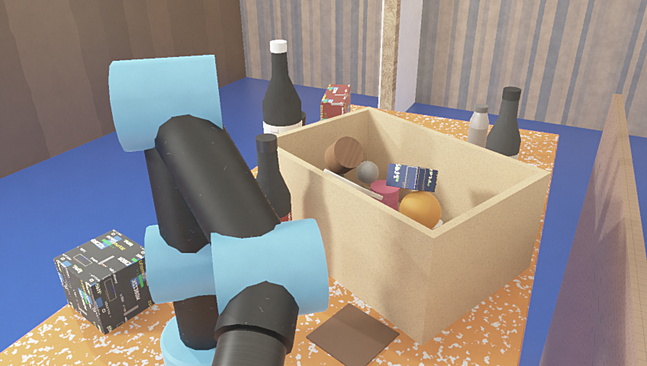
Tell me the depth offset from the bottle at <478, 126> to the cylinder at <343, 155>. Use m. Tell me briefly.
Roughly -0.313 meters.
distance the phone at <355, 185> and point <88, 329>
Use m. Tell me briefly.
Roughly 0.430 meters in a straight line.
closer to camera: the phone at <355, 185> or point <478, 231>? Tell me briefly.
Point <478, 231> is closest.
